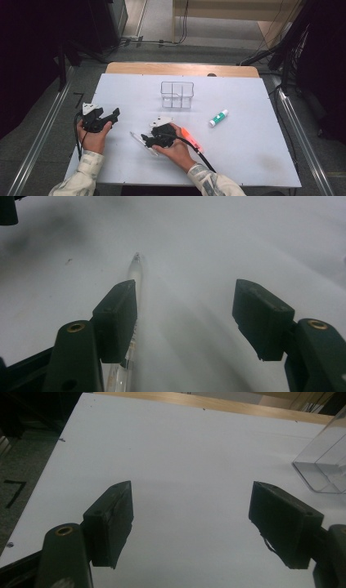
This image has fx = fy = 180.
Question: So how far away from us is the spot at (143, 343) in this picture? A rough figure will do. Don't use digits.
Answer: twelve centimetres

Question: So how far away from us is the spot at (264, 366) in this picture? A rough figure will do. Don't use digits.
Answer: eleven centimetres

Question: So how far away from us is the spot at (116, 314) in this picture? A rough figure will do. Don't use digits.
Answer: seven centimetres

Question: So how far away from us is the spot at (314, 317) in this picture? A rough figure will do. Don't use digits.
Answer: twelve centimetres

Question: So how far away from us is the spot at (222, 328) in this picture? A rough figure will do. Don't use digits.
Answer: twelve centimetres

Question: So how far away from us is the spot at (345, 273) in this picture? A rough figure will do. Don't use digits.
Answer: fourteen centimetres

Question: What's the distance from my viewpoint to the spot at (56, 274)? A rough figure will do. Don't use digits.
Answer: sixteen centimetres

